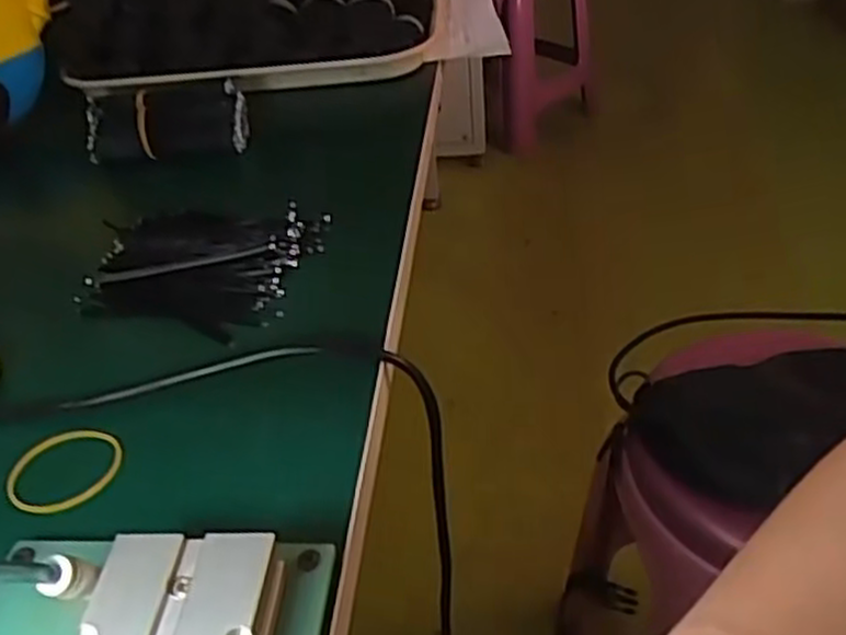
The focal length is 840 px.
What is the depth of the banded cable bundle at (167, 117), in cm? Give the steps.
Edge pixels: (86, 127), (248, 116)
Actual size ≈ 11.3 cm
Size in the image = √((248 - 86)² + (127 - 116)²) = 162 px
Distance from the camera = focal length × actual size / size in the image = 840 × 11.3 / 162 = 58.6 cm
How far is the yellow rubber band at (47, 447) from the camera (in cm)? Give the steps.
Edge pixels: (7, 499), (121, 443)
Actual size ≈ 5.3 cm
Size in the image = √((121 - 7)² + (499 - 443)²) = 127 px
Distance from the camera = focal length × actual size / size in the image = 840 × 5.3 / 127 = 35.1 cm
